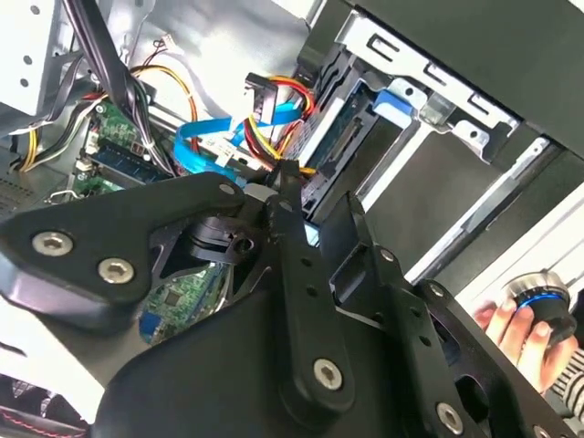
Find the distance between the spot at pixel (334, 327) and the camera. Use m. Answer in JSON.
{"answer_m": 0.074}

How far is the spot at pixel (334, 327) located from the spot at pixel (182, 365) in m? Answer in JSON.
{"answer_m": 0.030}

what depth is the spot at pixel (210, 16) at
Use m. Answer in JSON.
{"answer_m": 0.276}

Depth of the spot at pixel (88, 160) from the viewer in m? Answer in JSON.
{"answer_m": 0.310}

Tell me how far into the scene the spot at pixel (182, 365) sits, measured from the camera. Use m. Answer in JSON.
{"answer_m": 0.060}

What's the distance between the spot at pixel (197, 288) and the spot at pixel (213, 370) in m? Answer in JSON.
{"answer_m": 0.360}

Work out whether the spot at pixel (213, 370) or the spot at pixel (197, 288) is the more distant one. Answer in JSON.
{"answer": "spot at pixel (197, 288)"}

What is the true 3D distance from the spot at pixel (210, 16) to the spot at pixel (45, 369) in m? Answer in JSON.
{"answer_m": 0.280}

